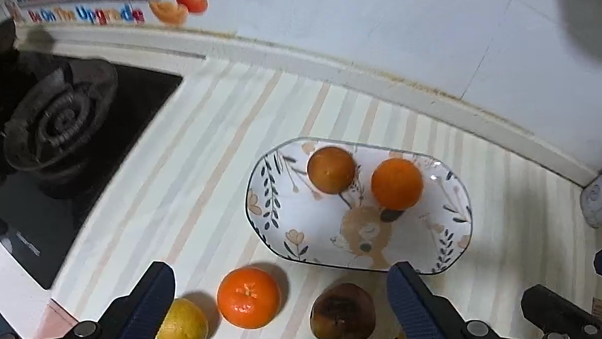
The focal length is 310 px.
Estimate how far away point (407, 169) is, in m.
0.33
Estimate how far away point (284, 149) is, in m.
0.39
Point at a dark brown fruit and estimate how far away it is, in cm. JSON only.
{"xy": [342, 314], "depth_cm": 26.0}
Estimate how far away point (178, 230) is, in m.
0.37
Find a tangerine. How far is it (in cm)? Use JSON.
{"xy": [248, 297], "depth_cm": 28.0}
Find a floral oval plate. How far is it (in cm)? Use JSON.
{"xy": [291, 234], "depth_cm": 35.0}
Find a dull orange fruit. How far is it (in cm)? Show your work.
Position in the image: (331, 170)
Edge pixels: (308, 161), (355, 179)
Size in the image = √((355 - 308)² + (179 - 161)²) = 50 px
Real size ≈ 5.7 cm
Distance from the camera = focal length × real size / size in the image = 310 × 5.7 / 50 = 35.3 cm
